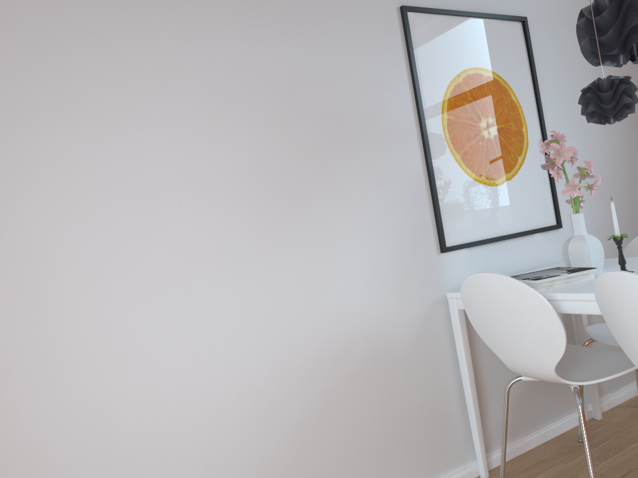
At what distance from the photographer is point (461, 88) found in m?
2.45

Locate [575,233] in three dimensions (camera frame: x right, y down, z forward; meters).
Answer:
(1.06, 0.00, 2.15)

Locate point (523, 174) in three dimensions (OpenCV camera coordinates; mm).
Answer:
(1040, -275, 2603)

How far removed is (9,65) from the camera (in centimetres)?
157

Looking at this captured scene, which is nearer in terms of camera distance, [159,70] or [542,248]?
[159,70]

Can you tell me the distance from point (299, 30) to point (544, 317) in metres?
1.33

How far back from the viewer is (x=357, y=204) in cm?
213

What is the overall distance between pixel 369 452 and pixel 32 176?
4.89ft

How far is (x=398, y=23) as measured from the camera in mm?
2316

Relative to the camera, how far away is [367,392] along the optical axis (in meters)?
2.07

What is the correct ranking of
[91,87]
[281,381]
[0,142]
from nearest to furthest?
1. [0,142]
2. [91,87]
3. [281,381]

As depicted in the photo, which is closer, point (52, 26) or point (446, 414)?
point (52, 26)

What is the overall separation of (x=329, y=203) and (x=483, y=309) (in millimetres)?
681

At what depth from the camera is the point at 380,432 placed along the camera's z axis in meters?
2.08

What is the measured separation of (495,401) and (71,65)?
2098mm

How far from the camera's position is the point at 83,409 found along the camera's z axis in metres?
1.59

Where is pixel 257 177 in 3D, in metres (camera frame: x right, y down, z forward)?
(-0.16, -0.19, 1.93)

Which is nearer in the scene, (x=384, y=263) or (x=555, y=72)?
(x=384, y=263)

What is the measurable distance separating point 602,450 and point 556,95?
5.52ft

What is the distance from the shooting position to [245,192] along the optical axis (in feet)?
6.24

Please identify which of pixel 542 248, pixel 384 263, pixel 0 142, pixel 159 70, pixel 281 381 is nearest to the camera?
pixel 0 142

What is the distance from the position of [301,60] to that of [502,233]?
3.93 ft

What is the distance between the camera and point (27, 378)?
1.52m
